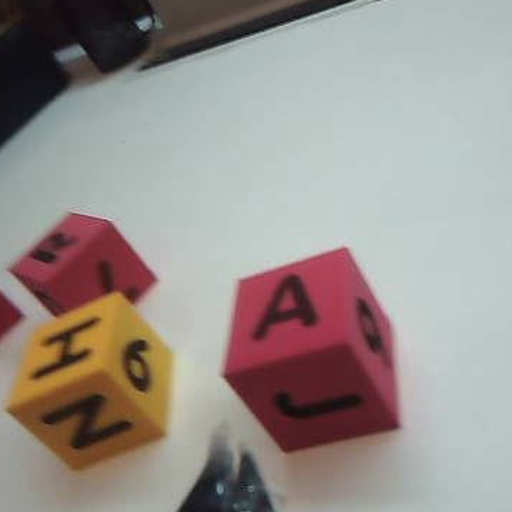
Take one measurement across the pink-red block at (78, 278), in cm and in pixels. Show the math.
Physical size ≈ 6.1 cm
Endpoints: (46, 308), (123, 238)
Apparent size = sqrt((123 - 46)^2 + (308 - 238)^2) = 104 px
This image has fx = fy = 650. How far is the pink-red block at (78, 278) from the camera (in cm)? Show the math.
Depth = focal length * physical size / apparent size = 650 * 6.1 / 104 = 38.1 cm
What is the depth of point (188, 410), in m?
0.308
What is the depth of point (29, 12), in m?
0.906
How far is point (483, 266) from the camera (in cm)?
29.6
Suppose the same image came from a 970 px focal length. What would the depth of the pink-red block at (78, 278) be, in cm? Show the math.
Depth = focal length * physical size / apparent size = 970 * 6.1 / 104 = 56.9 cm
